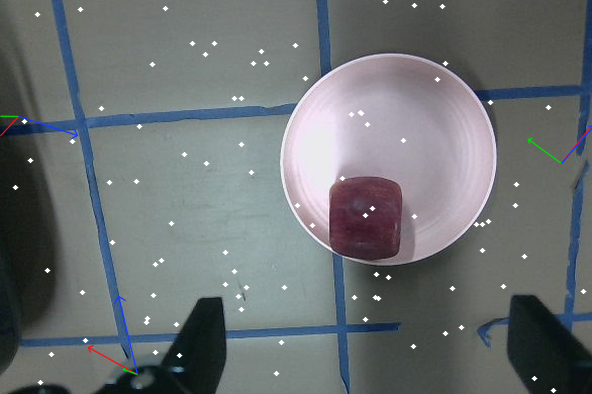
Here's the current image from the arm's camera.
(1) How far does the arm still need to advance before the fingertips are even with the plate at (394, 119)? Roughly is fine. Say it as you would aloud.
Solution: thirty centimetres
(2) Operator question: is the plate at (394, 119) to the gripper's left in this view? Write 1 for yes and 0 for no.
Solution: 0
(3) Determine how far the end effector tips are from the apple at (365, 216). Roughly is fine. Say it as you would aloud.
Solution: twenty-three centimetres
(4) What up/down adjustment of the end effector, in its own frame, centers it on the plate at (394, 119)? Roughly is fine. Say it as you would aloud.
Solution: up five centimetres
